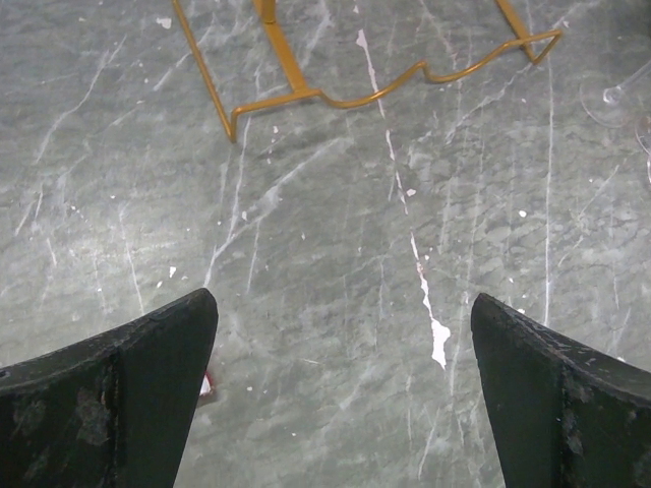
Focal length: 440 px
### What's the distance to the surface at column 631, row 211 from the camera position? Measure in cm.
42.3

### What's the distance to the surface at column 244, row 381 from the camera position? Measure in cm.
31.3

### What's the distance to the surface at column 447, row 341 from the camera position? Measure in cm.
34.8

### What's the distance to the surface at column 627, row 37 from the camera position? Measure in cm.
50.4

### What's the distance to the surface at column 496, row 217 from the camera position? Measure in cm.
39.2

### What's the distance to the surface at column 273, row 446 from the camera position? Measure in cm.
30.3

